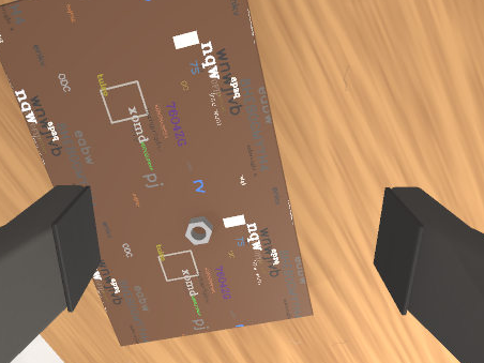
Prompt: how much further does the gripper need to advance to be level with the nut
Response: 92 millimeters

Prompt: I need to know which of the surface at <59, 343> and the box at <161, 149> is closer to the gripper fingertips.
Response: the box

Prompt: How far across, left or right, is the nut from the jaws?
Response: left 23 millimeters

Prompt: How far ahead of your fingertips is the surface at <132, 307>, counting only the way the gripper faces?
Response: 95 millimeters

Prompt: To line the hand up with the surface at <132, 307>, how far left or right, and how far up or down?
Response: left 63 millimeters; down 109 millimeters

